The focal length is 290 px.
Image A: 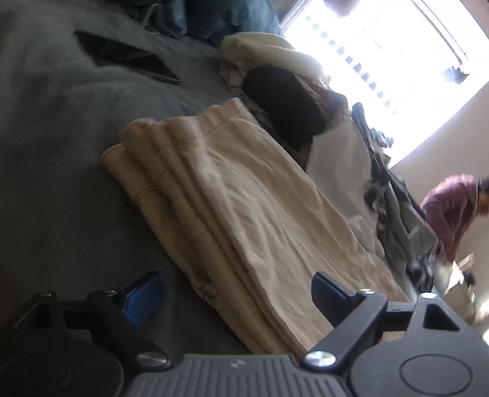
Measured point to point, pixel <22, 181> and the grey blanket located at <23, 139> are 0.036 m apart.
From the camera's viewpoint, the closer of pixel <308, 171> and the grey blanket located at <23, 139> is the grey blanket located at <23, 139>.
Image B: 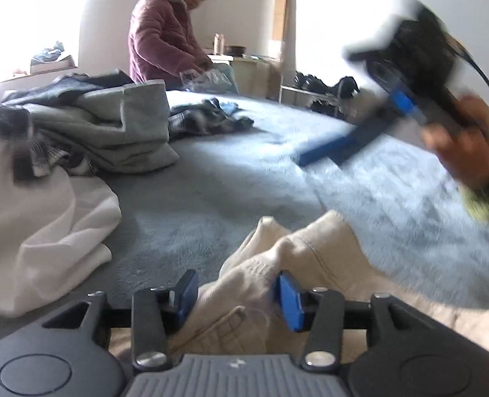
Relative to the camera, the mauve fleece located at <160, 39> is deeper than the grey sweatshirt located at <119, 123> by 0.768 m.
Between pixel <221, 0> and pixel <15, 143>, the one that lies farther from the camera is pixel <221, 0>.
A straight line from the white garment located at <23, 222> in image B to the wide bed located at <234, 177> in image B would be 0.270 m long.
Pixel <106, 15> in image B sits 1.631 m from the camera.
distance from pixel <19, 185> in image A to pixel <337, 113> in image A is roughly 0.580 m
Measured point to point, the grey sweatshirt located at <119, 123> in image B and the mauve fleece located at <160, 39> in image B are 1.009 m apart.
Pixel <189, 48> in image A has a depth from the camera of 0.572 m.
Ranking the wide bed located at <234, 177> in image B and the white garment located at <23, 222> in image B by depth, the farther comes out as the wide bed.
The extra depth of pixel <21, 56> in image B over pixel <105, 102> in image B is 1.175 m.
